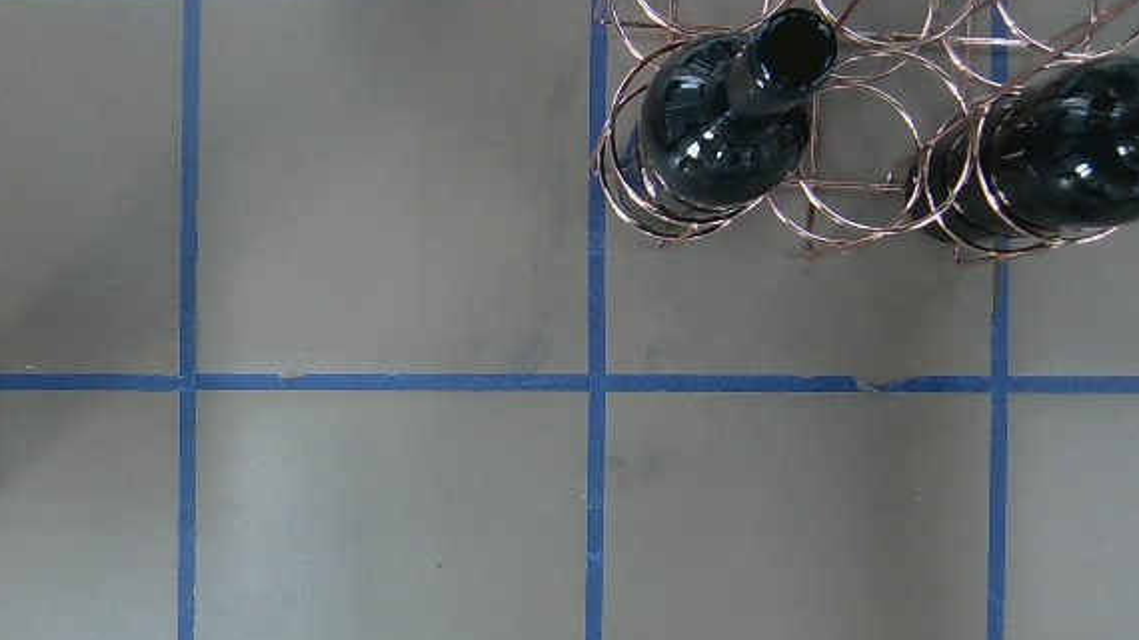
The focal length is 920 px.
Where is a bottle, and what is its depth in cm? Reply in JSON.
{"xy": [1062, 145], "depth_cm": 38.8}
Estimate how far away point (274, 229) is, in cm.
55.0
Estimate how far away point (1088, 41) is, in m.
0.533
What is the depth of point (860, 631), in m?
0.548
